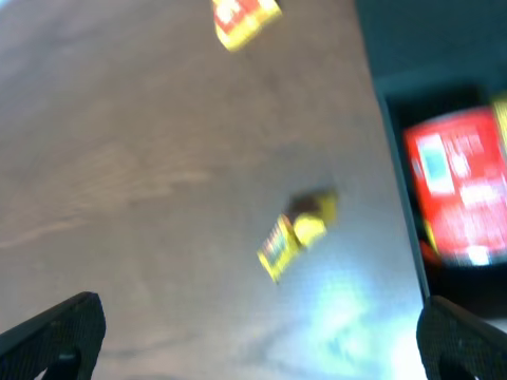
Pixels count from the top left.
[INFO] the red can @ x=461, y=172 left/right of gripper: Right
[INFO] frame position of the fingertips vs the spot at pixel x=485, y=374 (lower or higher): Higher
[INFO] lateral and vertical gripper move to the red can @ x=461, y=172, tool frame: Right: 14.3 centimetres / down: 2.2 centimetres
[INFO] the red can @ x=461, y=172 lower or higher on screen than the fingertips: Higher
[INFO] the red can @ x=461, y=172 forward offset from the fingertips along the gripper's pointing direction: 15.1 centimetres
